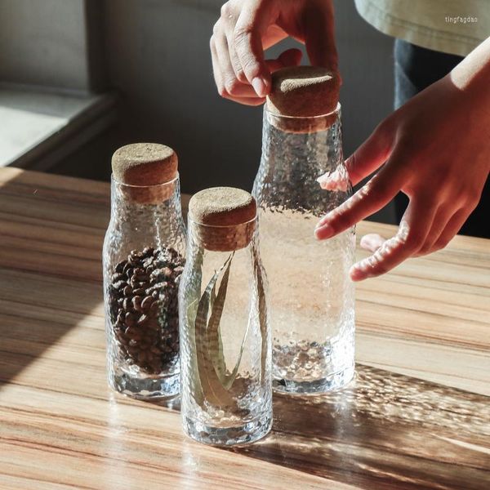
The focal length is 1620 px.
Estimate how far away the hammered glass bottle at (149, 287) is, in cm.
132.7
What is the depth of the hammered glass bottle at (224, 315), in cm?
126.5
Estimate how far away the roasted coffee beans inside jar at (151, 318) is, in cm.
132.5
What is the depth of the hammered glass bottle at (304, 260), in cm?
133.3
